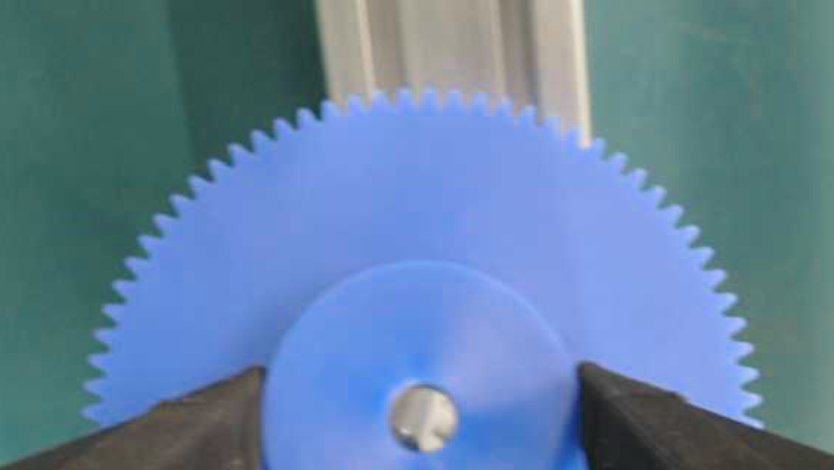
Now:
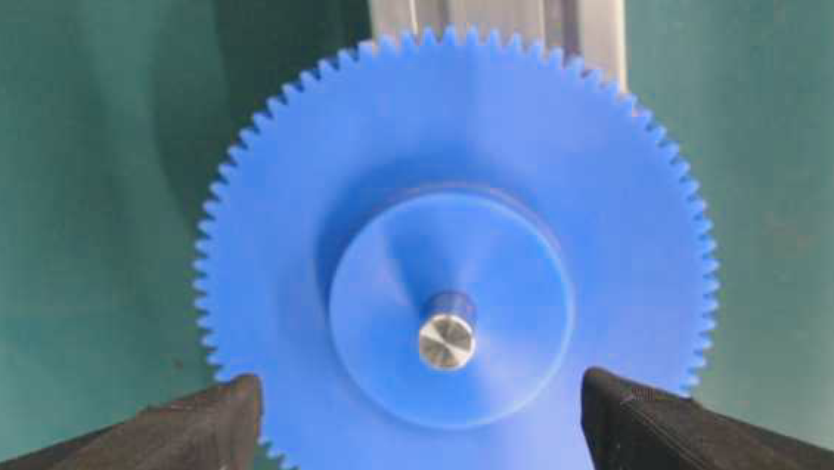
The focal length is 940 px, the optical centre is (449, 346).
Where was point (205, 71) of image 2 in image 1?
[148, 119]
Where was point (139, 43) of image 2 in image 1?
[77, 90]
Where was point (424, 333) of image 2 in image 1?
moved
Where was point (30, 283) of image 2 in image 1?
out of view
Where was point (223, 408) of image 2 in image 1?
on the gripper
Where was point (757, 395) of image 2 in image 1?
hidden
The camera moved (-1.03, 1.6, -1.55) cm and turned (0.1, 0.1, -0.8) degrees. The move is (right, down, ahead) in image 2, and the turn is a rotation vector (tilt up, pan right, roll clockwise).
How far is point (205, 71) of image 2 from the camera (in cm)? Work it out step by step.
In image 1: (148, 119)
Lens distortion: small
With the camera's turn undone = (148, 119) rotated by (-0.1, -0.1, 0.8) degrees = (150, 116)
Parallax in x = 150 - 205 = -55 px
Pixels from centre = 150 - 449 = -299 px
Depth = (focal length * move right - pixels from centre * move ahead) / parallax = (940 * (-1.03) - (-299) * (-1.55)) / (-55) = (-968.2 - 463.45) / (-55) = -1431.65 / (-55) = 26.0 cm
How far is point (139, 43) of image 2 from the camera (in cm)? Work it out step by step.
In image 1: (77, 90)
Lens distortion: small
With the camera's turn undone = (77, 90) rotated by (-0.1, -0.1, 0.8) degrees = (79, 86)
Parallax in x = 79 - 139 = -60 px
Pixels from centre = 79 - 449 = -370 px
Depth = (focal length * move right - pixels from centre * move ahead) / parallax = (940 * (-1.03) - (-370) * (-1.55)) / (-60) = (-968.2 - 573.5) / (-60) = -1541.7 / (-60) = 25.7 cm
